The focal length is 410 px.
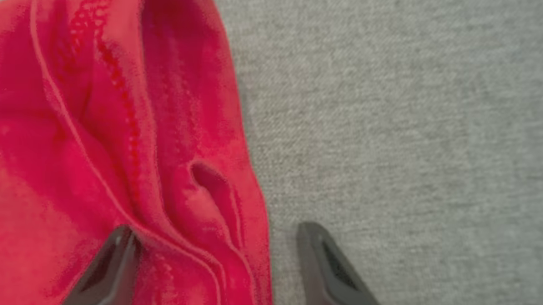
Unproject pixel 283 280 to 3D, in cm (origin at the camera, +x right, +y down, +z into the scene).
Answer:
(0.3, 2.9, 9.3)

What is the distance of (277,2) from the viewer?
0.117 m

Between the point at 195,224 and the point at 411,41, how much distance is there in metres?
0.069

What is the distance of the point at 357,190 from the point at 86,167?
0.216 feet

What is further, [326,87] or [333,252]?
[326,87]

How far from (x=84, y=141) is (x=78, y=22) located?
29mm

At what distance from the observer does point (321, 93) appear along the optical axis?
0.351 ft

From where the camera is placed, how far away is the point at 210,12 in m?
0.105

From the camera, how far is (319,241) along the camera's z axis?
3.50 inches

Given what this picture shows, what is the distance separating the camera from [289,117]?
0.344 ft

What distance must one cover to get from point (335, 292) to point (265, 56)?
2.47 inches

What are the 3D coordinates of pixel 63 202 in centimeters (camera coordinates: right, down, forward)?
(-5.3, 1.2, 9.7)

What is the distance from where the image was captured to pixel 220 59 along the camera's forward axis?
10.6 cm

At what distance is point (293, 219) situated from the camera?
9.6cm

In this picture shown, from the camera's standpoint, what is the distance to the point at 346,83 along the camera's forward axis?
0.354 feet

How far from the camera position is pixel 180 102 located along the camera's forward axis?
0.335 ft

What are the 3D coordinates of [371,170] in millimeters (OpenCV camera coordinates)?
(23, 4, 100)

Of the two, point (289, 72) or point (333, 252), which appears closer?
point (333, 252)

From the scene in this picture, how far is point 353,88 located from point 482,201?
3.8 cm

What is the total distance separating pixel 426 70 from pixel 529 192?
3.6cm
